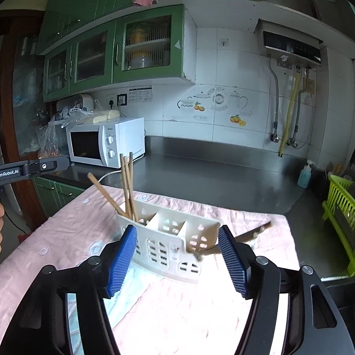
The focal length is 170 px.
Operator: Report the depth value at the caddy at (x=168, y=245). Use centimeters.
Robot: roughly 26.6cm
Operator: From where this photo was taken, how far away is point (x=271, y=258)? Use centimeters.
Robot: roughly 35.1cm
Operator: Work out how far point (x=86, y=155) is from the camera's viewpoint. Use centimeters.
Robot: roughly 90.4cm
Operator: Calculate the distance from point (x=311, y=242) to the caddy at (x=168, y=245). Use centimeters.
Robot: roughly 49.7cm
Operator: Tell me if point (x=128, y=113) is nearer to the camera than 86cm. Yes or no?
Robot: no
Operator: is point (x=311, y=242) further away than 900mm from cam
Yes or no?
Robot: no
